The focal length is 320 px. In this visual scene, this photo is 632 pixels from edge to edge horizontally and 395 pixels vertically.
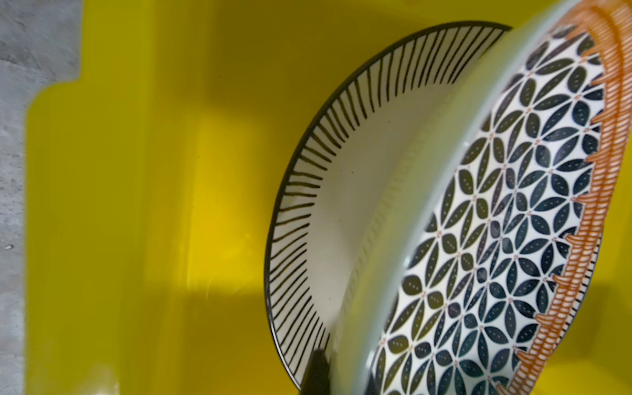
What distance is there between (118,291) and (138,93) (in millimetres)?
37

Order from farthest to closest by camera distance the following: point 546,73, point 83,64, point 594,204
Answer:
1. point 594,204
2. point 546,73
3. point 83,64

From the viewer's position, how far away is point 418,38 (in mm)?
127

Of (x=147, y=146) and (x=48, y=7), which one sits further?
(x=48, y=7)

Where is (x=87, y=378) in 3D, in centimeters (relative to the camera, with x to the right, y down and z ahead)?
(-4.6, 3.4, 7.0)

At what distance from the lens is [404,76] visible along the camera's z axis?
14.5 centimetres

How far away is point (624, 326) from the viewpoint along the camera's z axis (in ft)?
0.83

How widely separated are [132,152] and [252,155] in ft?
0.32

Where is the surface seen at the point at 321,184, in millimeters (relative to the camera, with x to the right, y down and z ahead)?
(3, -6, 151)

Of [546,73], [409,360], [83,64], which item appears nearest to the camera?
[83,64]

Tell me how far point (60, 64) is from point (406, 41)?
142mm

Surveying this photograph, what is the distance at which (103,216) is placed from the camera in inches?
2.52

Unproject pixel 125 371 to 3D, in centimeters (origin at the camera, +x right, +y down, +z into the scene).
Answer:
(-4.0, 3.4, 7.2)

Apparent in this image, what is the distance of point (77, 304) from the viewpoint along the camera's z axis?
6.6 cm

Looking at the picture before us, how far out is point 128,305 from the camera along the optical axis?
0.07 meters

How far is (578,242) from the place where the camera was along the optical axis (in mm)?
185

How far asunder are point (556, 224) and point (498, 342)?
0.07m

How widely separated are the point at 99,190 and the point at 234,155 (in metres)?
0.10

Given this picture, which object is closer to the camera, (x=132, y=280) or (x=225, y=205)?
(x=132, y=280)

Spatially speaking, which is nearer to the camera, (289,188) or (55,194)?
(55,194)

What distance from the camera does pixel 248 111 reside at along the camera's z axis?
15.5cm

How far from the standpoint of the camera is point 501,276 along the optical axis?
0.587ft

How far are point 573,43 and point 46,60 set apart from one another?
0.21m
